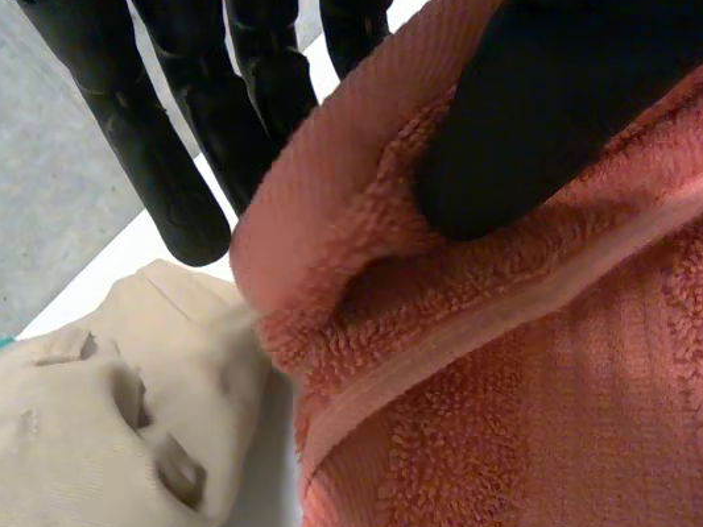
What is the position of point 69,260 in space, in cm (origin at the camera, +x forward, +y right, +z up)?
(53.5, -29.8, 0.3)

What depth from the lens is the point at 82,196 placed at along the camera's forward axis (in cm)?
53.5

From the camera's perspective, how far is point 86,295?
0.466 meters

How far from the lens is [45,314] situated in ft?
1.678

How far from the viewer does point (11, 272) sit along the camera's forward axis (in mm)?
506

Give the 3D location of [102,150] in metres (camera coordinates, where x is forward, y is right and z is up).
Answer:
(0.541, -0.267, 0.121)

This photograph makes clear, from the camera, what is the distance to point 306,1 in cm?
65.6

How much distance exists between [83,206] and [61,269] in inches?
2.77

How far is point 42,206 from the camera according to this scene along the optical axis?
20.27 inches

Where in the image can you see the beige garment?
(45, 456)

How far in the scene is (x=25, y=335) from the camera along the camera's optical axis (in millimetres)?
501

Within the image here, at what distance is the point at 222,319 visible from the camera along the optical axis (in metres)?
0.239
